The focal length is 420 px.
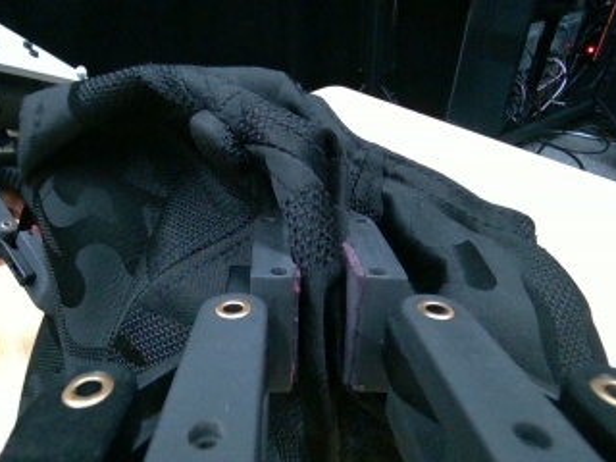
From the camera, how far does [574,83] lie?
1.824m

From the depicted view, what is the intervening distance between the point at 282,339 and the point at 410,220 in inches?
2.24

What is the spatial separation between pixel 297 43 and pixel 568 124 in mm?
1302

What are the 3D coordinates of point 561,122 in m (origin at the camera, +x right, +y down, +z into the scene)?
(1.028, -0.444, 1.779)

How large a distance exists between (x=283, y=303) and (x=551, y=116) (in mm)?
1981

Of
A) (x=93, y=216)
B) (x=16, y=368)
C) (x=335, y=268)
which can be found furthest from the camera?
(x=16, y=368)

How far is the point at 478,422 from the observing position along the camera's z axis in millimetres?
50

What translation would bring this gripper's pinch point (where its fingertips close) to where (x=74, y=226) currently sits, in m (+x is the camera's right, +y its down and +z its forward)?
(-0.066, -0.008, 0.001)

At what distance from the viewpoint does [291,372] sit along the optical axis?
80 millimetres

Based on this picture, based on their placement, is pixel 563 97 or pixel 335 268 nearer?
pixel 335 268

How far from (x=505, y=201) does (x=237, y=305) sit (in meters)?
0.406

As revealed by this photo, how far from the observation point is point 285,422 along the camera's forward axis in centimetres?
8.6

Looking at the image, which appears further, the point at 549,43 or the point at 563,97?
the point at 563,97

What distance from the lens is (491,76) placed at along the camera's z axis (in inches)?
53.77

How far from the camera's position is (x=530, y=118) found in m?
1.686

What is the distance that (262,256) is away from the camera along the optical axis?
84 millimetres

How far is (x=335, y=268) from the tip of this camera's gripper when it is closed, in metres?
0.025

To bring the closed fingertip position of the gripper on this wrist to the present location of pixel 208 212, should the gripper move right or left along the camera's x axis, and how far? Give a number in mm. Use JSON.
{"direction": "left", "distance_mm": 26}

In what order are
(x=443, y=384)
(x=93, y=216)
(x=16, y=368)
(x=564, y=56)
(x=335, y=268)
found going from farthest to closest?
(x=564, y=56) → (x=16, y=368) → (x=93, y=216) → (x=335, y=268) → (x=443, y=384)

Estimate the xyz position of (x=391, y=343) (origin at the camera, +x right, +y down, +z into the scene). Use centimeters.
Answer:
(1.5, 2.0, 7.5)

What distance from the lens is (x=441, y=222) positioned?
4.73 inches

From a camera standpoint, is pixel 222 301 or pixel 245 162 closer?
pixel 222 301

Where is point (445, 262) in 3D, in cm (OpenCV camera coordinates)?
(3.2, 0.7, 10.1)

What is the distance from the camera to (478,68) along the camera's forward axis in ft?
4.394

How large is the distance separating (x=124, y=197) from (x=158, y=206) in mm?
11

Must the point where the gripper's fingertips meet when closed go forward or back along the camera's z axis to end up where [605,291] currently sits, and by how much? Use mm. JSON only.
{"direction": "forward", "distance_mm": 213}

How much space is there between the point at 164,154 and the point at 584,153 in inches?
78.15
